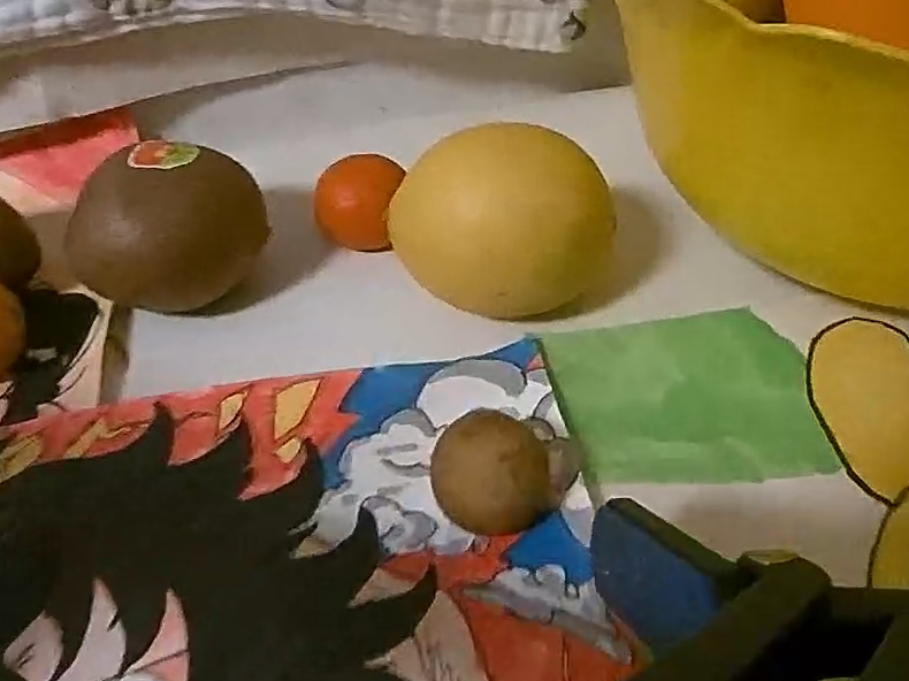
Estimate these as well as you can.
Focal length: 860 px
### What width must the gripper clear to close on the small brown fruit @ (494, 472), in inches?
1.1 inches

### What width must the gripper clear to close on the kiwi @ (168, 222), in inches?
2.4 inches

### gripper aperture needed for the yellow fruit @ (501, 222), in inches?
2.5 inches

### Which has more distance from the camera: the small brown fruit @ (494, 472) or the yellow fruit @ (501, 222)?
the yellow fruit

